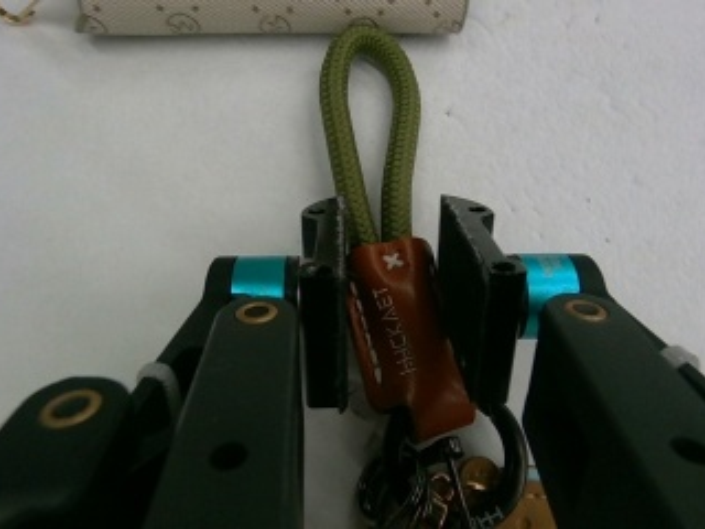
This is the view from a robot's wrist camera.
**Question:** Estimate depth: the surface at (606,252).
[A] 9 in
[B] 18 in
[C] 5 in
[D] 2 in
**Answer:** [C]

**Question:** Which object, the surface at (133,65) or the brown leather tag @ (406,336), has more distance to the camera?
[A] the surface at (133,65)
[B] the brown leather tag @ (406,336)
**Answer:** [A]

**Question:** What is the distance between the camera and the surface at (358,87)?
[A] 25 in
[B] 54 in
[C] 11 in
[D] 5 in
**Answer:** [D]

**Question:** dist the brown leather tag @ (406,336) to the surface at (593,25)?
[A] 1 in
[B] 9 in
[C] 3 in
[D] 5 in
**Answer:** [D]

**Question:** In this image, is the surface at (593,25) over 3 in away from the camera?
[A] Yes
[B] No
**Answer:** [A]

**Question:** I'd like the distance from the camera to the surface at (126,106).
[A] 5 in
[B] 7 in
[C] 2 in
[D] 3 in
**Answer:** [A]

